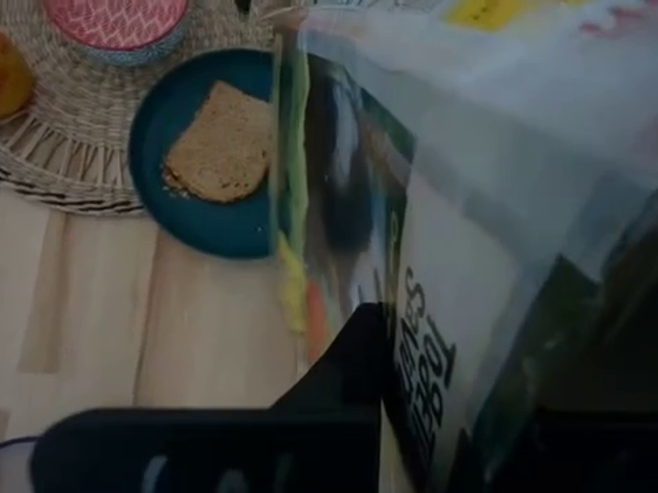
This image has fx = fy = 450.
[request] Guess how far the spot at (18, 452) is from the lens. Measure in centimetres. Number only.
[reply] 36.4
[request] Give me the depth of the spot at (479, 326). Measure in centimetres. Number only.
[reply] 6.4
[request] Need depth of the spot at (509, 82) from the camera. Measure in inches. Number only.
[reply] 2.6
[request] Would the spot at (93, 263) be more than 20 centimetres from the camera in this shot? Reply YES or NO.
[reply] YES
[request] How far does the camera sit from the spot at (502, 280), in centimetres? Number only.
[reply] 6.0
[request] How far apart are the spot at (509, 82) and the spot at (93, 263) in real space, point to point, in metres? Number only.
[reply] 0.411
